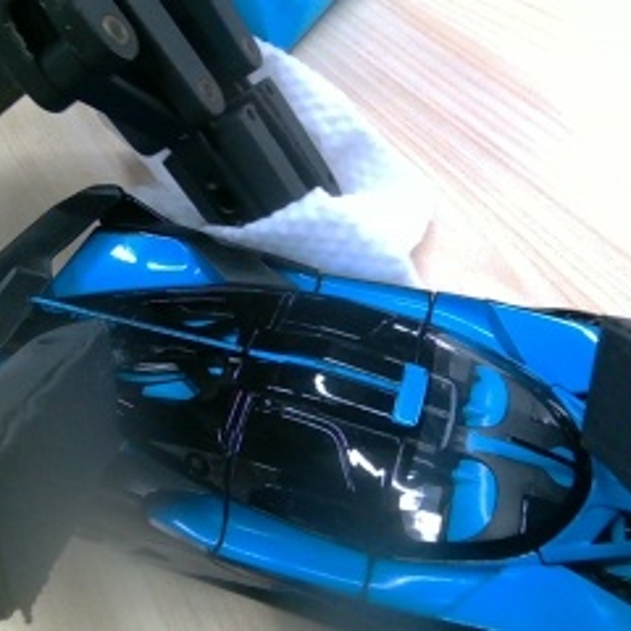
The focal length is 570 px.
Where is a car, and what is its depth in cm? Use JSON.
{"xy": [353, 466], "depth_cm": 9.1}
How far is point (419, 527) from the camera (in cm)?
9.1
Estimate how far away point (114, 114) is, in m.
0.108
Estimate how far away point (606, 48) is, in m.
0.209
